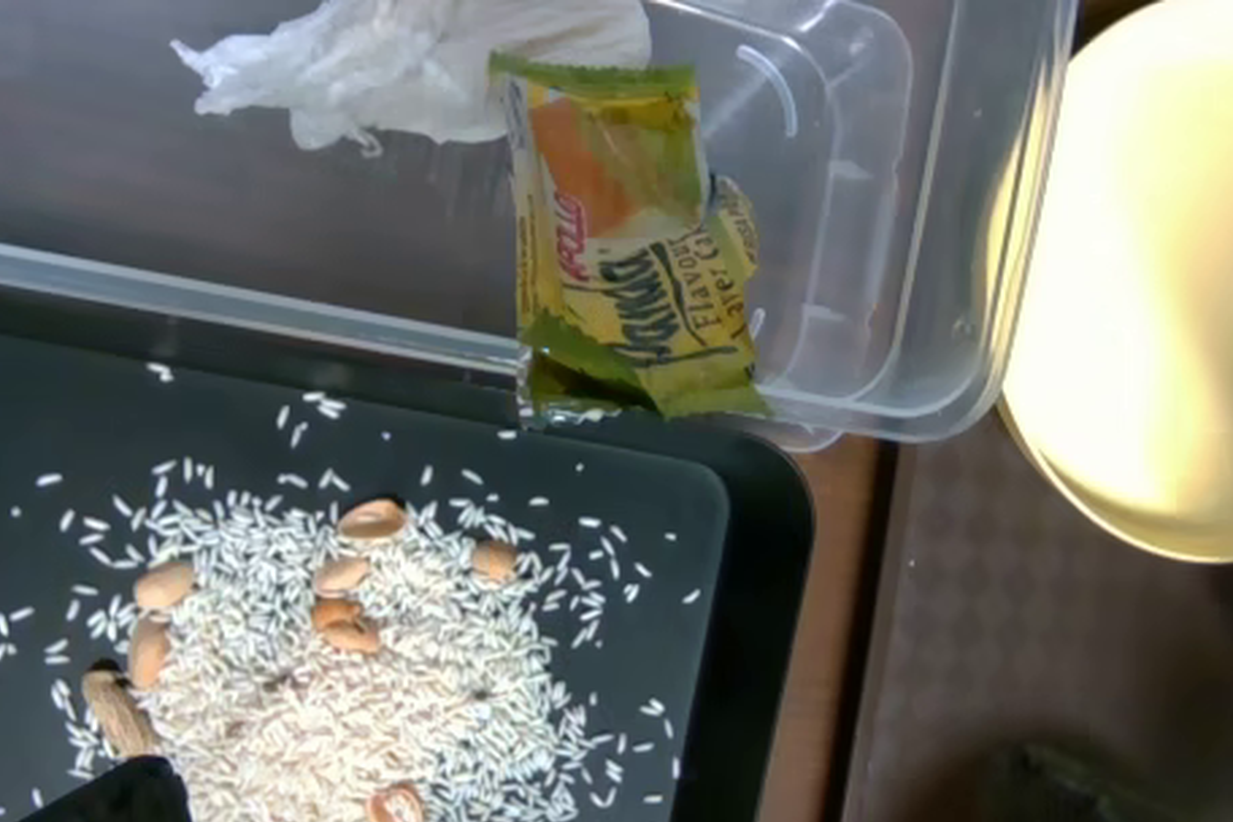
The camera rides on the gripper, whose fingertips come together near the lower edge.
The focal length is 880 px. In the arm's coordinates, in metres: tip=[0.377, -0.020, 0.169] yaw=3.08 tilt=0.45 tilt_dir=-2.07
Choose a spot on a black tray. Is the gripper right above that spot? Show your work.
Black tray: pixel (4, 379)
Spot straight below the gripper: (458, 571)
Gap right in the picture ≈ -0.125 m
Gap up in the picture ≈ 0.055 m
Picture right, in the arm's axes = (cos(yaw), sin(yaw)) = (cos(3.08), sin(3.08)) = (-0.998, 0.062)
Picture up, in the arm's axes = (-sin(yaw), cos(yaw)) = (-0.062, -0.998)
Move = gap right · picture right + gap up · picture up = -0.125 · (-0.998, 0.062) + 0.055 · (-0.062, -0.998) = (0.121, -0.063) m
Target = tip + move = (0.377, -0.020) + (0.121, -0.063) = (0.498, -0.083) m
Distance to move = √(0.121² + (-0.063)²) = 0.136 m
Lined up (within 0.02 m)? 0.136 ≥ 0.02, so no
